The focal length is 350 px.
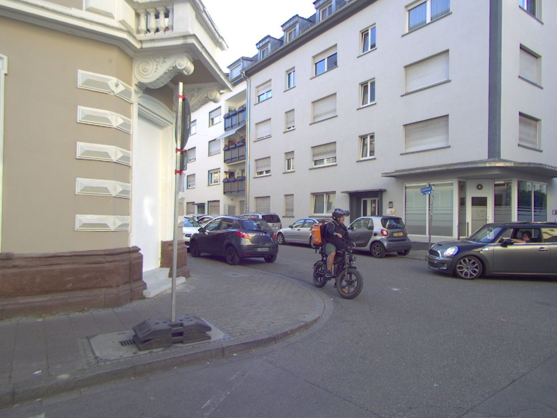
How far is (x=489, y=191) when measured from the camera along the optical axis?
63.0 ft

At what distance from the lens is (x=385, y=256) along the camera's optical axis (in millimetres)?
13054

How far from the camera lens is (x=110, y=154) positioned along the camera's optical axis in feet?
18.3

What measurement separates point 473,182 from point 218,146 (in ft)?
72.5

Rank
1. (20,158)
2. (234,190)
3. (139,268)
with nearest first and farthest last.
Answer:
(20,158) → (139,268) → (234,190)

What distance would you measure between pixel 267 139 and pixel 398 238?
14622 mm

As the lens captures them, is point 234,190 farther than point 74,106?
Yes

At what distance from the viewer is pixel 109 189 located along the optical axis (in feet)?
18.3

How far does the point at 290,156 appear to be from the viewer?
2573 cm

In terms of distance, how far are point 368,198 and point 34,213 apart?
655 inches

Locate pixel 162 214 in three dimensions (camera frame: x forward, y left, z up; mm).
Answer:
(7634, 2551, -109)

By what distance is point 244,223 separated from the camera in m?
12.0

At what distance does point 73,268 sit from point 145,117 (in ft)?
10.8

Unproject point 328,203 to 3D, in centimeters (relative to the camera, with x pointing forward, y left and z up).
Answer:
(2135, -294, 33)

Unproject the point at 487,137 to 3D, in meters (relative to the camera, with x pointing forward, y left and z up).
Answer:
(14.14, -8.04, 2.65)

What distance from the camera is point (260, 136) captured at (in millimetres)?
26425

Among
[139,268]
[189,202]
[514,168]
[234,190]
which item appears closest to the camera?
[139,268]

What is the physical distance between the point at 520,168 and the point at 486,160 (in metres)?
2.82

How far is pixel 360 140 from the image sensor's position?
64.2 ft

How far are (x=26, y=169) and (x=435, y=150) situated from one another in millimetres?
15226

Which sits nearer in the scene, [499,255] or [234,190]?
[499,255]

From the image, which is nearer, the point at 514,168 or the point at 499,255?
the point at 499,255

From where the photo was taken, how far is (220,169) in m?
31.8
